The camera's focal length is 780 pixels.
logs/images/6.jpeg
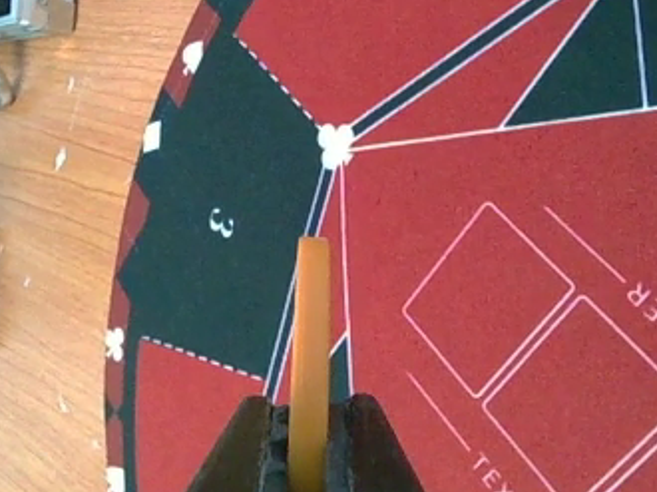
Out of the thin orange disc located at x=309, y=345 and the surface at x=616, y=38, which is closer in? thin orange disc located at x=309, y=345
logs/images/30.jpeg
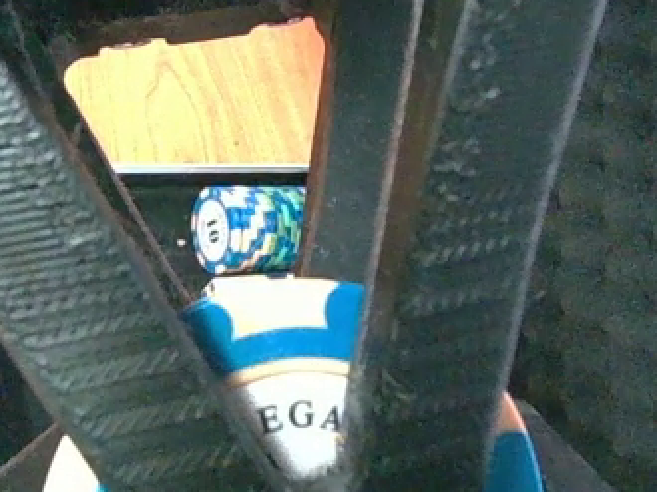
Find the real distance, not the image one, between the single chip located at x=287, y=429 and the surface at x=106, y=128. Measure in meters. 0.353
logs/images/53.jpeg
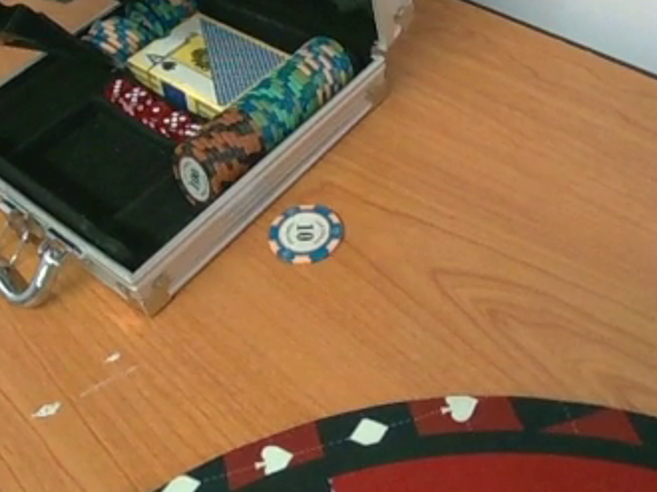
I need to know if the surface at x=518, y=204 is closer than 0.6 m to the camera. yep
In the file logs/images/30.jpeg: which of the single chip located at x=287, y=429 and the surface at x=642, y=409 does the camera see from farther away surface at x=642, y=409
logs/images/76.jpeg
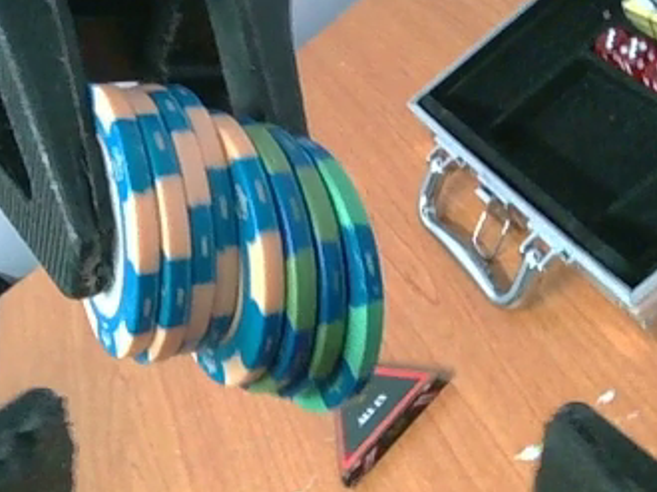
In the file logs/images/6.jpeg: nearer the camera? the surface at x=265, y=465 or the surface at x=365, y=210 surface at x=265, y=465
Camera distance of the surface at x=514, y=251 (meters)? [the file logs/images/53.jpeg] 0.403
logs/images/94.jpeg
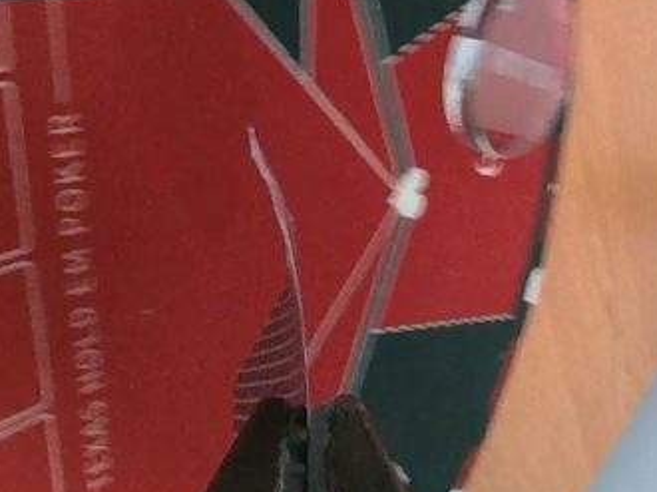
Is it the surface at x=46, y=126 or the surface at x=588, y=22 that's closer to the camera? surface at x=46, y=126
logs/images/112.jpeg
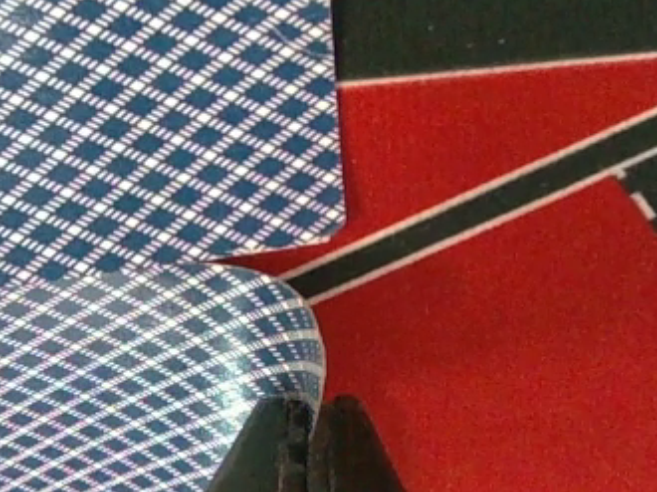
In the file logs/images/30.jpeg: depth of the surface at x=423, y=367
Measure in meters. 0.054
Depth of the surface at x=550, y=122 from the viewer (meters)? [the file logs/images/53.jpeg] 0.460
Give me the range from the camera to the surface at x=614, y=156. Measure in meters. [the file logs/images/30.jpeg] 0.278
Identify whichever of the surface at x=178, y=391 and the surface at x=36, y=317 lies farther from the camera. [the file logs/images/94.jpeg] surface at x=178, y=391
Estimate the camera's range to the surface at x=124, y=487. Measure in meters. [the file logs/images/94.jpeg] 0.198
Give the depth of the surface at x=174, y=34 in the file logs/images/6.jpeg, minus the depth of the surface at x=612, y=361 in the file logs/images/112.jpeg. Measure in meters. 0.217
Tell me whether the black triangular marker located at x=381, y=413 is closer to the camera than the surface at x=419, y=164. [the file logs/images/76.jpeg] yep
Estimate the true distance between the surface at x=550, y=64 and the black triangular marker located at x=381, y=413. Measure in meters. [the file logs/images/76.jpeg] 0.216
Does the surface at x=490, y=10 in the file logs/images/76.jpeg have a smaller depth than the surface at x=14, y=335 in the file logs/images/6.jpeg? nope
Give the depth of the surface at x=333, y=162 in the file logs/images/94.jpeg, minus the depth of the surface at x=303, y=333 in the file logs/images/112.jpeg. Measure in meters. 0.115
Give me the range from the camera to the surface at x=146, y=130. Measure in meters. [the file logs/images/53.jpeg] 0.476
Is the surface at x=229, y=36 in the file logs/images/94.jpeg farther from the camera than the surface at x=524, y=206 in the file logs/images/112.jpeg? yep
